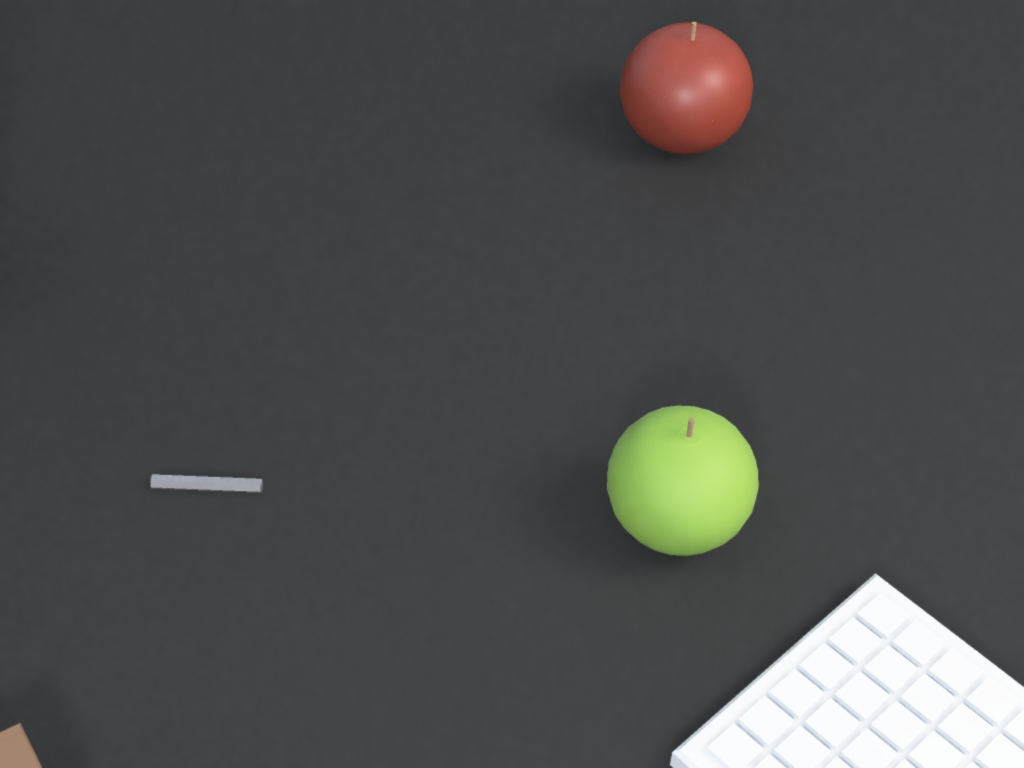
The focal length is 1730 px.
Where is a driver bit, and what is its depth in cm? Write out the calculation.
Location: (206, 483)
Edges: (150, 481), (262, 485)
Span in pixels = √((262 − 150)² + (485 − 481)²) = 112 px
Actual span ≈ 5.1 cm
Depth = focal length × actual span ÷ span in pixels = 1730 × 5.1 ÷ 112 = 78.8 cm
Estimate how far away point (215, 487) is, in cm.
78.8
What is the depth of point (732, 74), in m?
0.915
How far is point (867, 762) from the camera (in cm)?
68.6
